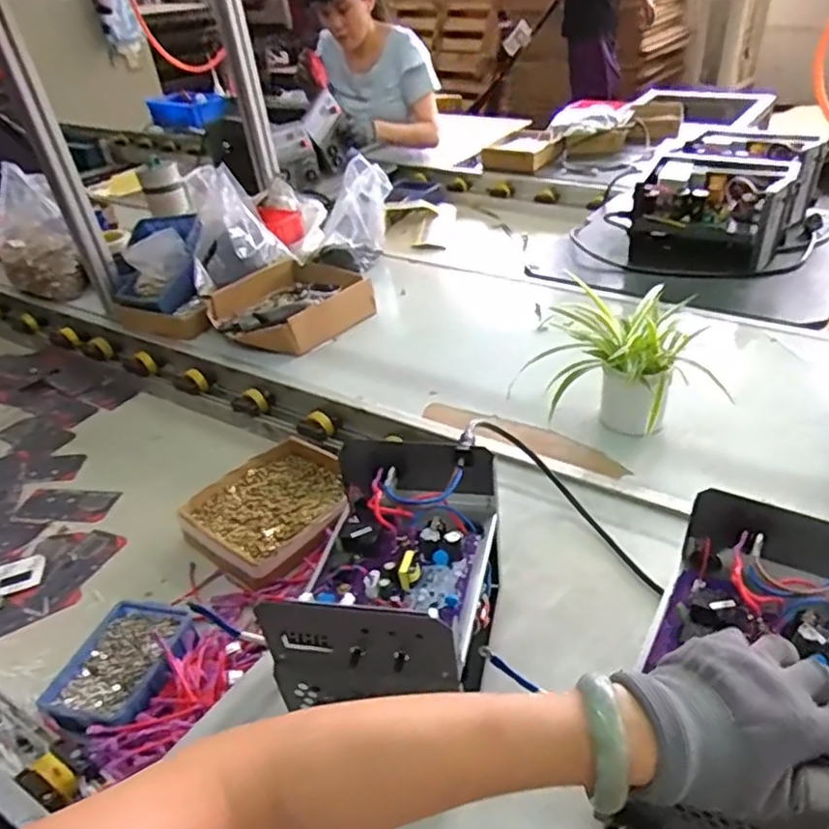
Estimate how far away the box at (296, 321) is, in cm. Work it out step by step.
Endpoints: (228, 338), (359, 275)
Real span ≈ 28.3 cm
Span in the image = √((359 - 228)² + (338 - 275)²) = 145 px
Focal length ≈ 660 px
Distance from the camera = focal length · real span / span in the image = 660 · 28.3 / 145 = 128.8 cm
